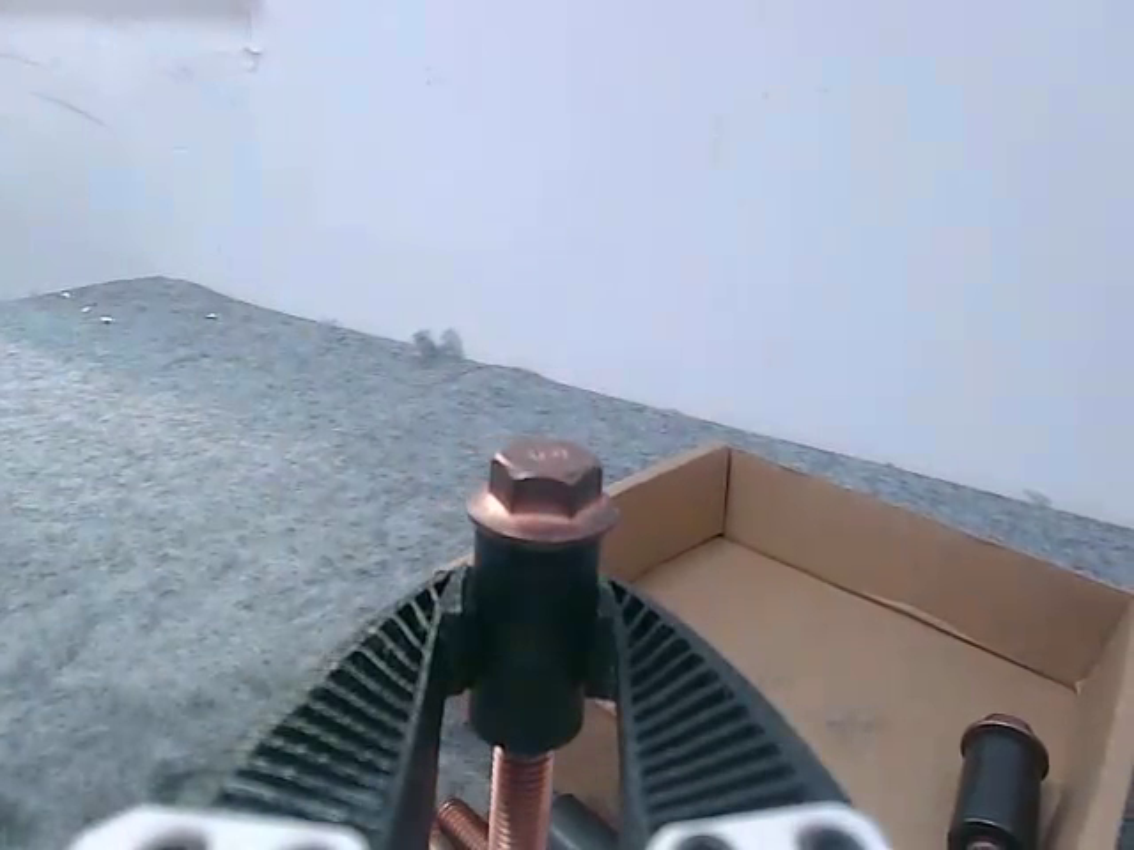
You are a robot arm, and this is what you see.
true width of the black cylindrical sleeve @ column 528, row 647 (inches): 0.6
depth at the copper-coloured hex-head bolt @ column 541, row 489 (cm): 10.7
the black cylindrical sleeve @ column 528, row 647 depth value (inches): 4.5
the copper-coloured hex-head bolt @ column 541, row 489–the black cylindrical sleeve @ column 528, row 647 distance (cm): 2.4
